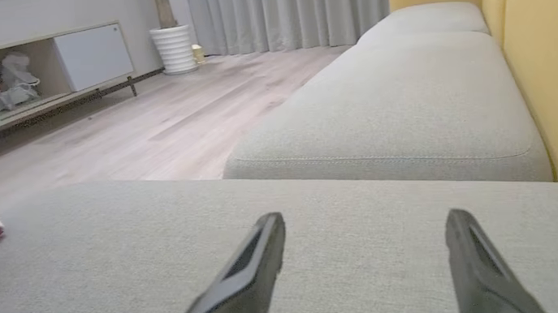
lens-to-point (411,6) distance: 258 cm
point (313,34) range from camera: 398 cm
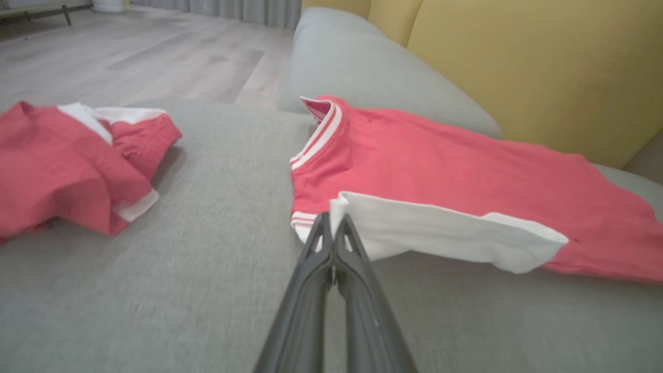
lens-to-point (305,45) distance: 90 cm
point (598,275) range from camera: 20 cm
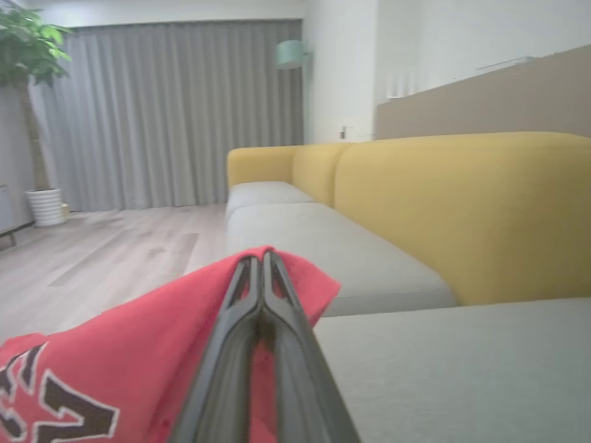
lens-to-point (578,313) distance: 54 cm
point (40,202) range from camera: 269 cm
